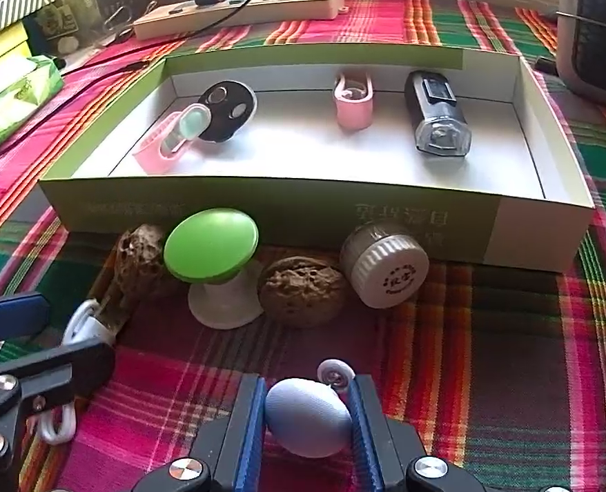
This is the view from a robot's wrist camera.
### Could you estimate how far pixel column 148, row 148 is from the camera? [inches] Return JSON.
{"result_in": 8.1}

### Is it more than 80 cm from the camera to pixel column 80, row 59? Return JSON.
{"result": false}

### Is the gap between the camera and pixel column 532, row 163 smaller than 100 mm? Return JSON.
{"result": false}

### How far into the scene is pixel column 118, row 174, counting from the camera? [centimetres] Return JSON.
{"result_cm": 23.1}

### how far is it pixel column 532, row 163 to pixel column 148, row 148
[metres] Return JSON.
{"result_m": 0.199}

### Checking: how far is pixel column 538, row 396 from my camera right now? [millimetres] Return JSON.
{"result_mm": 117}

